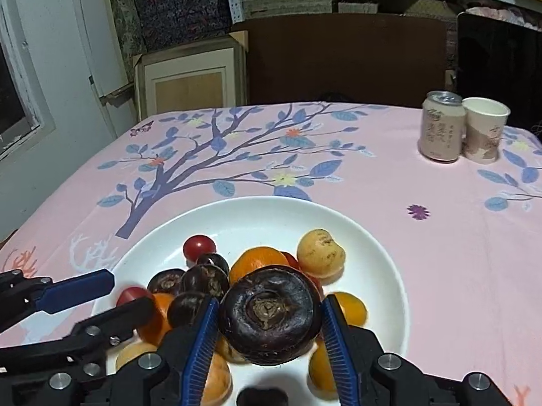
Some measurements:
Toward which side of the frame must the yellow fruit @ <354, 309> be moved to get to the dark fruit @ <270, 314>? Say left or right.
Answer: left
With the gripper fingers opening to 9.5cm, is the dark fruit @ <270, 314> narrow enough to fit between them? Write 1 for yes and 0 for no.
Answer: 1
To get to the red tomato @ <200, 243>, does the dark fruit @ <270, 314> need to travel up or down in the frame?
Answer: up
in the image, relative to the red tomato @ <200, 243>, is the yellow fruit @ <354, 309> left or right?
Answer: right
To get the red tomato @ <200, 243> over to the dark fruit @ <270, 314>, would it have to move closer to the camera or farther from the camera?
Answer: closer
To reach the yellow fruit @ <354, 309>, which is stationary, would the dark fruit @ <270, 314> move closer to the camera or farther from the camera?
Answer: farther
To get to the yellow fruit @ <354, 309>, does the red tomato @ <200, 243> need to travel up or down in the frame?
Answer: down
